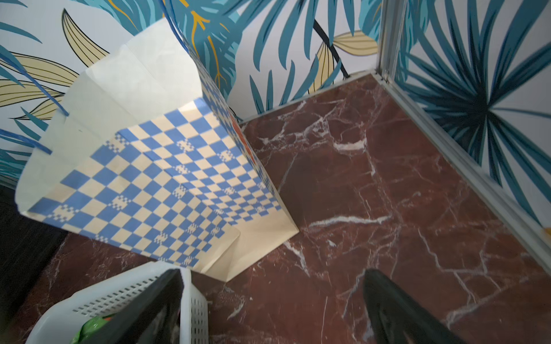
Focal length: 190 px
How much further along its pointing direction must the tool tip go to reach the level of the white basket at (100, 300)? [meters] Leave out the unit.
0.115
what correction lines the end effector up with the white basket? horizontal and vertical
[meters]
0.260 left; 0.210 down
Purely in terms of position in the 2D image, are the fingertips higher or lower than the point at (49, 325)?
higher
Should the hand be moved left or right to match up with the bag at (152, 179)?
left
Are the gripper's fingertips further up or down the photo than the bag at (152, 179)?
down
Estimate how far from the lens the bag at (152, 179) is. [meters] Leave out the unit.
0.178
